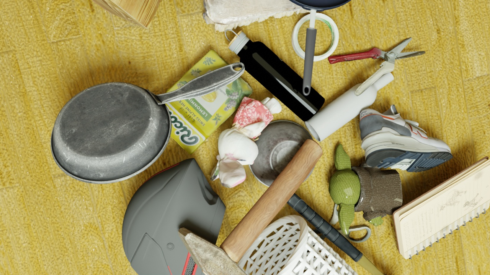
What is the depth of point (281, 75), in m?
0.651
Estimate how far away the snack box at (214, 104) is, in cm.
68.1
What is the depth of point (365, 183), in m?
0.671
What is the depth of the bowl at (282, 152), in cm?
69.7
